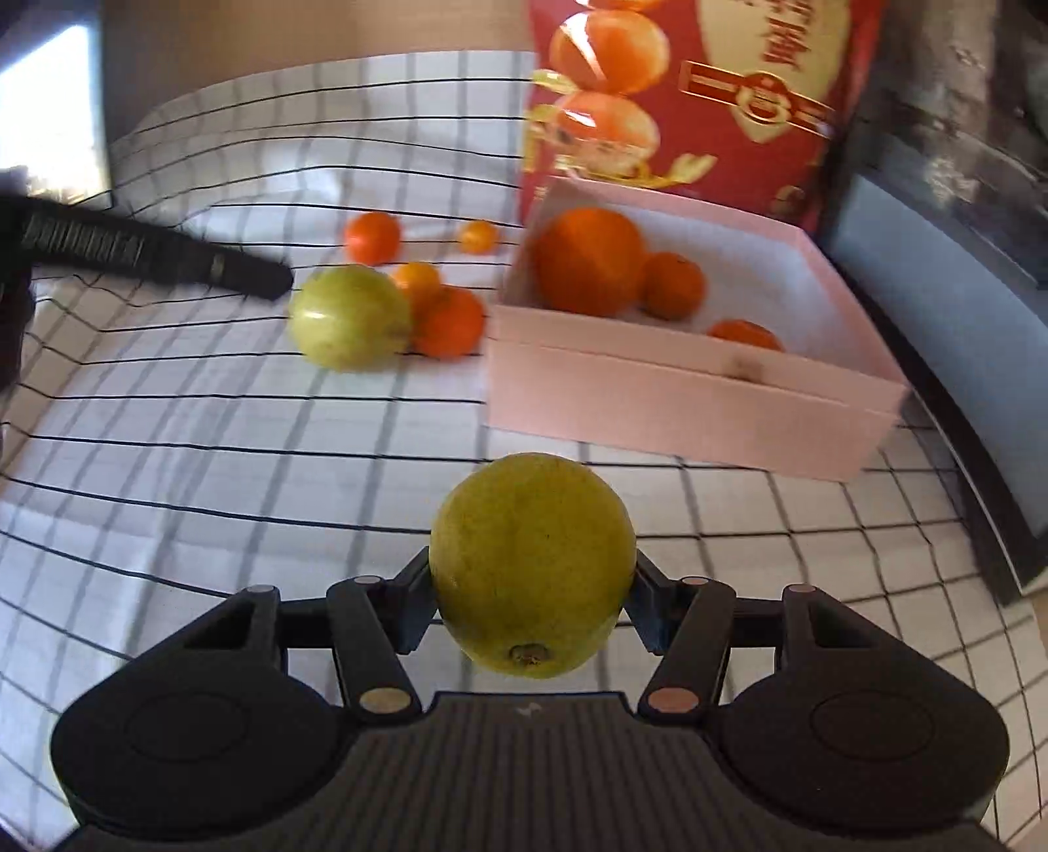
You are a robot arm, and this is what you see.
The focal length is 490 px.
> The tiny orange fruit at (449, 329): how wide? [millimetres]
My estimate is 33 mm.
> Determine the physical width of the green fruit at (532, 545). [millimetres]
Something like 46 mm.
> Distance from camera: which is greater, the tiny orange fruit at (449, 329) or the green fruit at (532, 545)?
It's the tiny orange fruit.
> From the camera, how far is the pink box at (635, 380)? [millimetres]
Approximately 203 mm.
